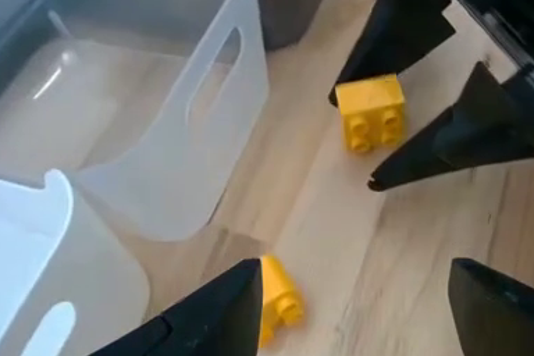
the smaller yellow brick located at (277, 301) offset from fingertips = Left: 1.1 inches, down: 1.7 inches, forward: 2.4 inches
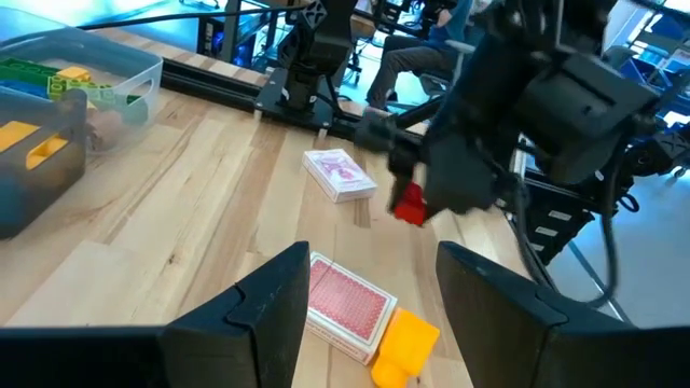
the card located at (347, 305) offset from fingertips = Left: 0.4 inches, down: 5.3 inches, forward: 6.1 inches
